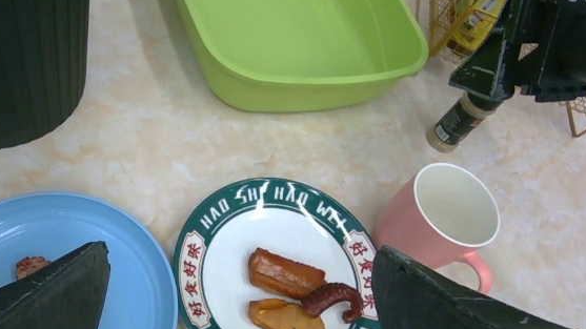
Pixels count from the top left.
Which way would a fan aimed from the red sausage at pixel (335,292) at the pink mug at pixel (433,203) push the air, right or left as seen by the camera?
right
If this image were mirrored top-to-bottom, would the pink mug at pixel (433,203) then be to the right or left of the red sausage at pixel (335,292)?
right
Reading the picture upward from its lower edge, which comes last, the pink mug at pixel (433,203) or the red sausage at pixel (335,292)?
the pink mug
